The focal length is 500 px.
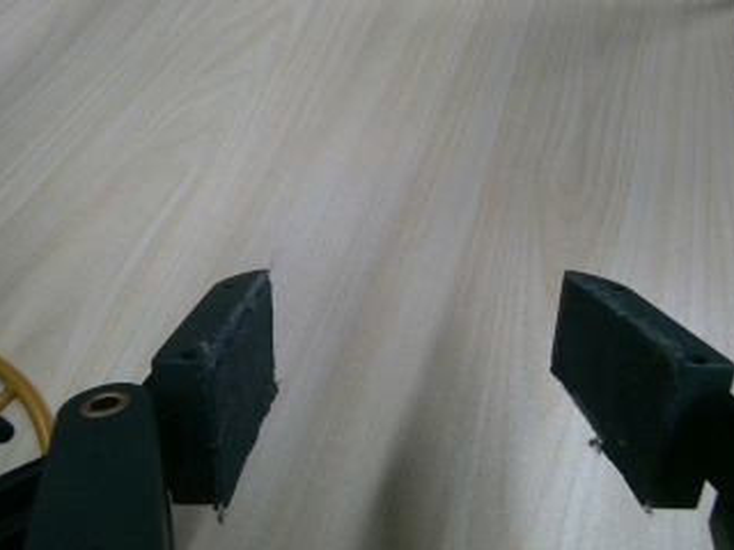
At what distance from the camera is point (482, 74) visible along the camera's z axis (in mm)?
247

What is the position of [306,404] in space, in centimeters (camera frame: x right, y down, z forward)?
(-2.0, 4.2, 16.3)

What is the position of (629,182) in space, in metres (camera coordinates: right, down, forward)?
(0.110, -0.039, 0.207)

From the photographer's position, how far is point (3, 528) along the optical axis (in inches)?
2.37

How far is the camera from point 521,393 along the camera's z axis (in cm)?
16.2

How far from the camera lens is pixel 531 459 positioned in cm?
15.1

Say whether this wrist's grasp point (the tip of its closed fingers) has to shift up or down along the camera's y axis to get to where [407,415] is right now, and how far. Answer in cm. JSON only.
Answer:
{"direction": "down", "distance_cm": 3.8}

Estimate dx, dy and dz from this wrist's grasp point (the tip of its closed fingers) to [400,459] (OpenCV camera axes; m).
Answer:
(0.000, 0.049, 0.040)

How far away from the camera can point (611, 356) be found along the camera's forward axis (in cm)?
8.9

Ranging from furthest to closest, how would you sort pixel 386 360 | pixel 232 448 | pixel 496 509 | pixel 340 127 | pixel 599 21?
pixel 599 21
pixel 340 127
pixel 386 360
pixel 496 509
pixel 232 448

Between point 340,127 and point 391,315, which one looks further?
point 340,127

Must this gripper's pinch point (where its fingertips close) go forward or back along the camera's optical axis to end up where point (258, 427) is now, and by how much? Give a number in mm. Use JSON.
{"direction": "back", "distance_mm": 22}

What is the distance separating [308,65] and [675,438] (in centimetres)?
23.7

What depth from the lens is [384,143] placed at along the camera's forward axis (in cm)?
22.4

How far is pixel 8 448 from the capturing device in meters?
0.16

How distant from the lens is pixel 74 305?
18.6cm

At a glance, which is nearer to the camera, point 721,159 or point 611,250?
point 611,250

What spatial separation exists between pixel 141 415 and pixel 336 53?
237 mm

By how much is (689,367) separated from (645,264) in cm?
13.0

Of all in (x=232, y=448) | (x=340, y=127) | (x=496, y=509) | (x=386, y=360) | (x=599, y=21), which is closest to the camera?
(x=232, y=448)

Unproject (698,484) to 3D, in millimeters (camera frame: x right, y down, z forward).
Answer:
(51, 33, 76)

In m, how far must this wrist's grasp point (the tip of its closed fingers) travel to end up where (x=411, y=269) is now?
0.08

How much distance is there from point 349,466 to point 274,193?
115 mm

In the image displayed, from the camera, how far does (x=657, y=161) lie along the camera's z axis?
0.698ft

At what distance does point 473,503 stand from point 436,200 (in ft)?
0.38

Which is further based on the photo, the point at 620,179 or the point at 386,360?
the point at 620,179

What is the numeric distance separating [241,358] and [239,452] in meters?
0.01
